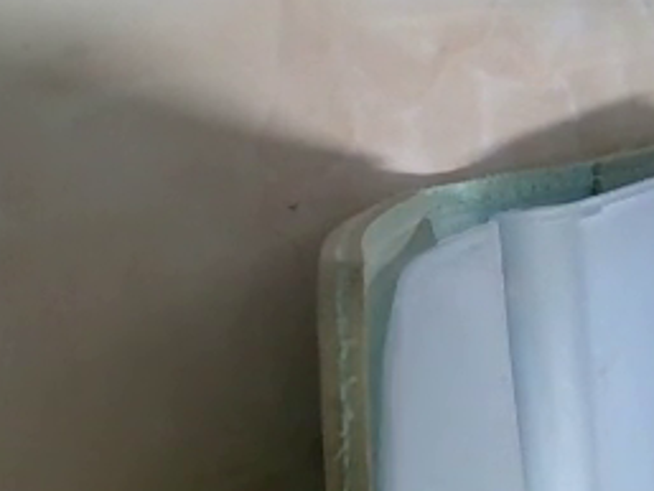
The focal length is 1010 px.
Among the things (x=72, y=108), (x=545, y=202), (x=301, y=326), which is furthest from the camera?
(x=545, y=202)

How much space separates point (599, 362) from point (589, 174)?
0.104 ft

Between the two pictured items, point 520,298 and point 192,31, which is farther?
point 520,298

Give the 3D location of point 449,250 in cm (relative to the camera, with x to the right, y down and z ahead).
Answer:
(1.4, 0.1, 11.6)

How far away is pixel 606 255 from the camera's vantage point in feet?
0.466

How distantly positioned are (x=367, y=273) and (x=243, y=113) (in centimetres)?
2.6

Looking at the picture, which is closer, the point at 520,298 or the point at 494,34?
the point at 520,298

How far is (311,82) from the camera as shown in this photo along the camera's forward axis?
12.0cm

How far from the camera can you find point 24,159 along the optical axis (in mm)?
92

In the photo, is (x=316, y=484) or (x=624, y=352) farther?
(x=624, y=352)

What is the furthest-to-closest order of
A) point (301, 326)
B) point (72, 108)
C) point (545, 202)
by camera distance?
point (545, 202)
point (301, 326)
point (72, 108)

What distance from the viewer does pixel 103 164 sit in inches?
3.87

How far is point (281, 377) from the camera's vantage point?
11.7 cm

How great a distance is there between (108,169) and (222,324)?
22 mm

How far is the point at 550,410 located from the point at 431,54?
0.167 feet

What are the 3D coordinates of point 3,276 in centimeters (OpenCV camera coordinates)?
(-2.9, 0.3, 9.1)

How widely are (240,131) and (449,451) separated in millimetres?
44

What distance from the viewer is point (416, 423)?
0.362ft

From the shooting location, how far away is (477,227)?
0.120m

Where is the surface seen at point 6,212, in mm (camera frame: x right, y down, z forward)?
(-29, -3, 91)

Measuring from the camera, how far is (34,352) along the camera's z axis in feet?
0.305

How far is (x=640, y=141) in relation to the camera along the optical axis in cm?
18.3

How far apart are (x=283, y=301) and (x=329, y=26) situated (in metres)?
0.034
